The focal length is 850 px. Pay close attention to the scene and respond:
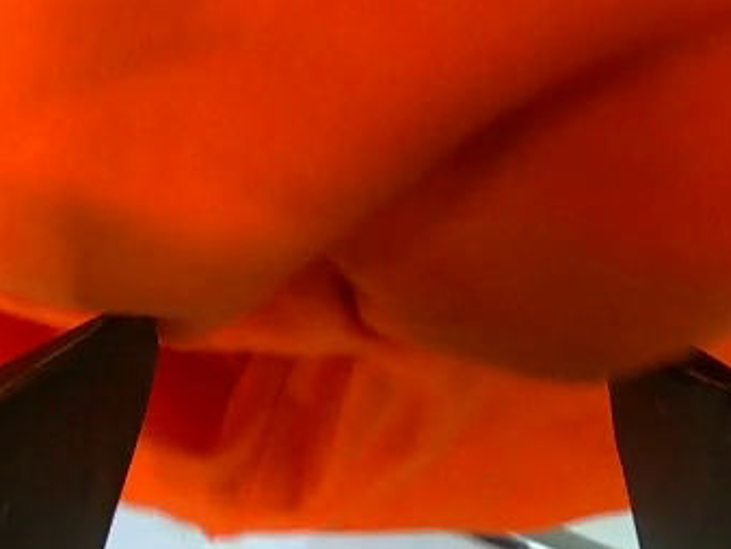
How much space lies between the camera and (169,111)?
0.110 metres

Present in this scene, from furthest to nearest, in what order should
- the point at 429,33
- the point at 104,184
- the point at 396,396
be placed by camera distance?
the point at 396,396 → the point at 104,184 → the point at 429,33

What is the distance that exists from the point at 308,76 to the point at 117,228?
0.036m

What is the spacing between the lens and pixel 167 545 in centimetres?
36.2

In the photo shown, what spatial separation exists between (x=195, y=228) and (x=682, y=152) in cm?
6.4

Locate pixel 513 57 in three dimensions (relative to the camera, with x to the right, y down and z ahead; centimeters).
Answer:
(1.7, -2.5, 9.5)

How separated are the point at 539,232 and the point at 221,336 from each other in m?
0.068

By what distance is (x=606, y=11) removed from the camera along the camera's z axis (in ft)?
0.297

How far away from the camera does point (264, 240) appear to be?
11.7 cm

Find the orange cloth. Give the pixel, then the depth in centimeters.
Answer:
(414,29), 9.5 centimeters

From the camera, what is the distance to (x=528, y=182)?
0.105m

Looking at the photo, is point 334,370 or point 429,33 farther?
point 334,370

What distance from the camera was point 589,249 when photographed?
0.348 feet

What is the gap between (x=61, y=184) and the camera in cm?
11.8

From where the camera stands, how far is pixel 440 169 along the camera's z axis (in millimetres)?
109

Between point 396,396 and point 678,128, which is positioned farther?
point 396,396

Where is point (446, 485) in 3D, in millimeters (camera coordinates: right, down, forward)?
(18, 45, 185)

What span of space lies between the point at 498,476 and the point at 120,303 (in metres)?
0.093
